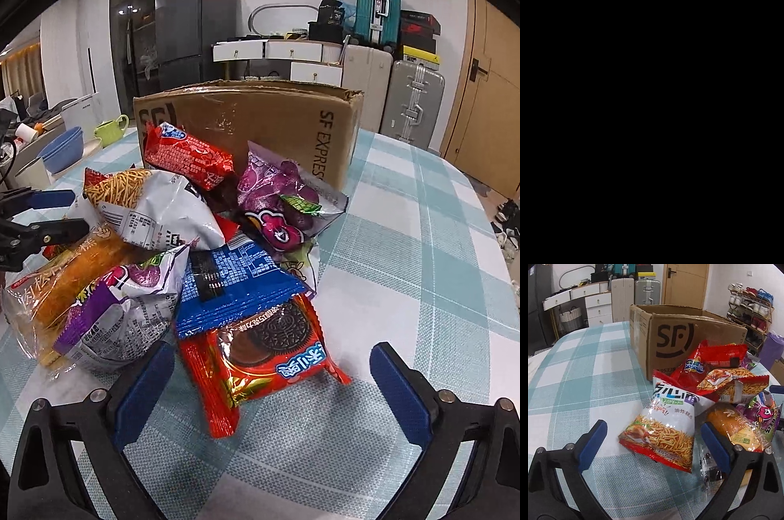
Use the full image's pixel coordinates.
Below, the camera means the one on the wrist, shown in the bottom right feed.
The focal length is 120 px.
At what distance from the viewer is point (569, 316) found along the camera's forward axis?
1.300 meters

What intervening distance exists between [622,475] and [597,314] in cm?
210.0

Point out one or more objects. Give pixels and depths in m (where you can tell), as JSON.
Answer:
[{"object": "shoe rack", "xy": [751, 307]}, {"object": "orange bread pack", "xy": [736, 427], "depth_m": 0.134}, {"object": "open SF cardboard box", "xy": [688, 330], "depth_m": 0.174}]

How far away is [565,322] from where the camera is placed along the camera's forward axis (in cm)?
136.8

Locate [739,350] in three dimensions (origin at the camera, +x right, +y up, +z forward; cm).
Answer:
(12.9, 6.3, 14.6)

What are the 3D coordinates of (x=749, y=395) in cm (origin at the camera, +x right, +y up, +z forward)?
(13.6, -0.6, 13.7)

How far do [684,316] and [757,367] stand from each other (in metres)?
0.417

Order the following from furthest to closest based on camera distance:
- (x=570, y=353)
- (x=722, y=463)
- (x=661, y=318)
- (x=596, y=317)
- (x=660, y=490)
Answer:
1. (x=596, y=317)
2. (x=570, y=353)
3. (x=661, y=318)
4. (x=660, y=490)
5. (x=722, y=463)

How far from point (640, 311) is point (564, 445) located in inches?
10.80

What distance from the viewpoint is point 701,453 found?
152 mm

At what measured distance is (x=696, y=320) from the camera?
16.5 cm

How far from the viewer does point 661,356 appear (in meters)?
0.200

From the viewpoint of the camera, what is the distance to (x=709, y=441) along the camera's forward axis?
9.3cm

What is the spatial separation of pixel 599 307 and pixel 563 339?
1.524 m

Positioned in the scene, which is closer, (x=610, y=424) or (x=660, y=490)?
(x=660, y=490)

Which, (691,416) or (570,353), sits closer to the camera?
(691,416)

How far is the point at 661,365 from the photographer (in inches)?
8.44

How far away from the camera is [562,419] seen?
6.71 inches
